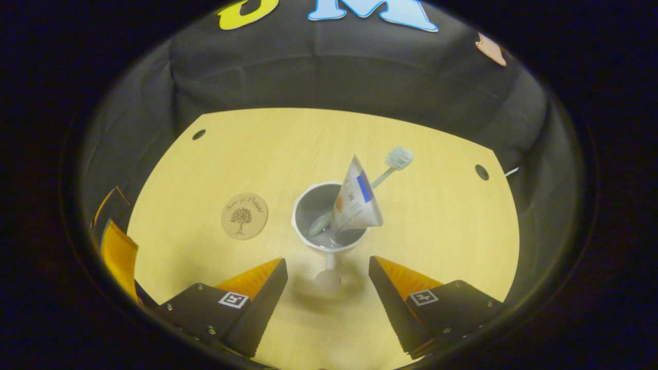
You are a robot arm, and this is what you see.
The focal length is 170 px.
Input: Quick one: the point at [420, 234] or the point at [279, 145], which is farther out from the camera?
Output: My answer is the point at [279, 145].
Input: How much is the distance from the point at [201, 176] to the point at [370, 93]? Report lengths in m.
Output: Roughly 0.510 meters.
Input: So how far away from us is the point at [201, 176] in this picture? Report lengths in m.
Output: Maybe 0.290 meters.
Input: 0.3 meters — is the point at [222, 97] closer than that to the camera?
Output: No.
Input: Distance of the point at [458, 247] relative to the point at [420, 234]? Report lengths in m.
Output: roughly 0.088 meters
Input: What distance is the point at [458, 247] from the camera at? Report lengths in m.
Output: 0.202 meters, roughly.
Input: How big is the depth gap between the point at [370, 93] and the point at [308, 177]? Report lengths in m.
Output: 0.110 meters farther.
